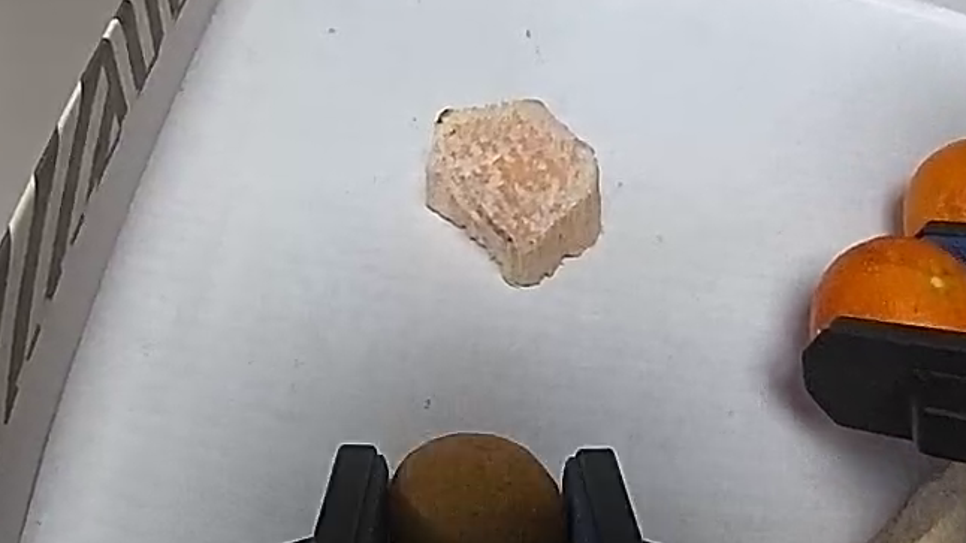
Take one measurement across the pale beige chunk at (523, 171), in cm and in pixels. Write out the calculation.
True size ≈ 2.5 cm
Edges: (467, 230), (565, 128)
Apparent size = sqrt((565 - 467)^2 + (230 - 128)^2) = 141 px
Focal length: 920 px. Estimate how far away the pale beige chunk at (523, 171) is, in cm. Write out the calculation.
Distance from the camera = focal length * true size / apparent size = 920 * 2.5 / 141 = 16.3 cm
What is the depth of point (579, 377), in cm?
15.8
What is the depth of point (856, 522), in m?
0.145
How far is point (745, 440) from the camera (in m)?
0.153
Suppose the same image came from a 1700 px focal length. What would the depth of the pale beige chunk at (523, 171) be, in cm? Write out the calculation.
Distance from the camera = focal length * true size / apparent size = 1700 * 2.5 / 141 = 30.1 cm
